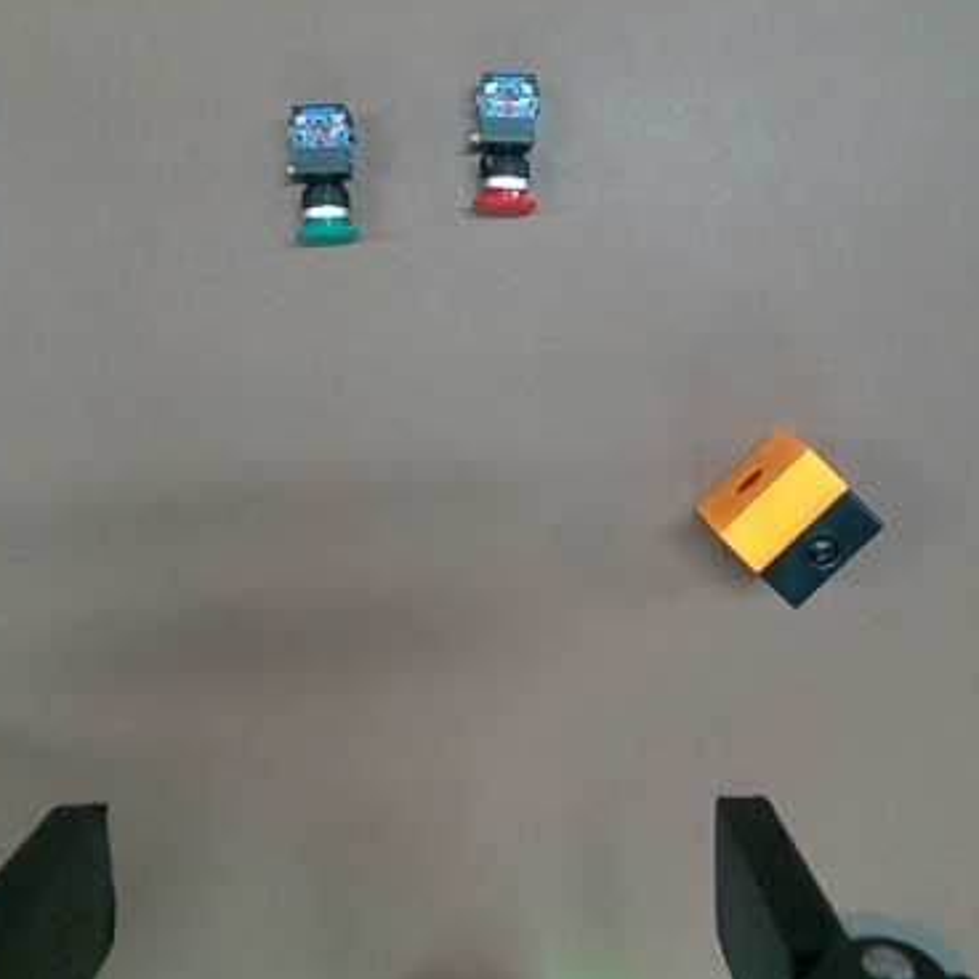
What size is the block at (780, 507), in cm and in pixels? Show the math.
Physical span: about 8.5 cm
Endpoints: (739, 466), (841, 568)
Apparent span = sqrt((841 - 739)^2 + (568 - 466)^2) = 144 px
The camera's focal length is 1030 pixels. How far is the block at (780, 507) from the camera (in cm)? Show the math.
Distance from the camera = focal length * physical span / apparent span = 1030 * 8.5 / 144 = 60.8 cm
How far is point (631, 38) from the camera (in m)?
0.617
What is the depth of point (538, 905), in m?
0.708
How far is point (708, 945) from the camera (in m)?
0.711
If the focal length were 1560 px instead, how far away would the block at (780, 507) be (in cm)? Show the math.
Distance from the camera = focal length * physical span / apparent span = 1560 * 8.5 / 144 = 92.1 cm
